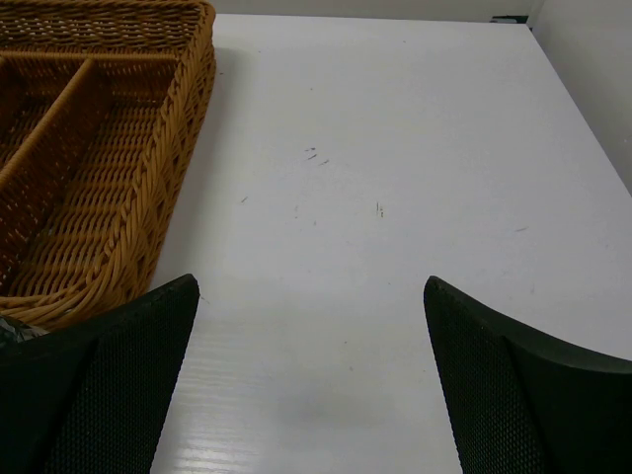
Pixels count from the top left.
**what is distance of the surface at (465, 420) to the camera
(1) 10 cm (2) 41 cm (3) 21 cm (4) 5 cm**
(1)

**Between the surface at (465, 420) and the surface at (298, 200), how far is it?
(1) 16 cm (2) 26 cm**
(2)

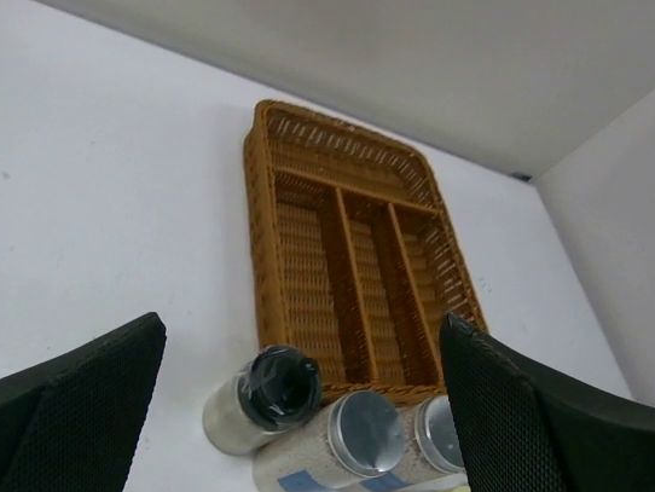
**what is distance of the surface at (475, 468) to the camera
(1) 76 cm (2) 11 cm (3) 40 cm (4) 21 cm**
(2)

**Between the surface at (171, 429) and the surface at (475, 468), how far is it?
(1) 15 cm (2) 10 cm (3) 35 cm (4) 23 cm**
(3)

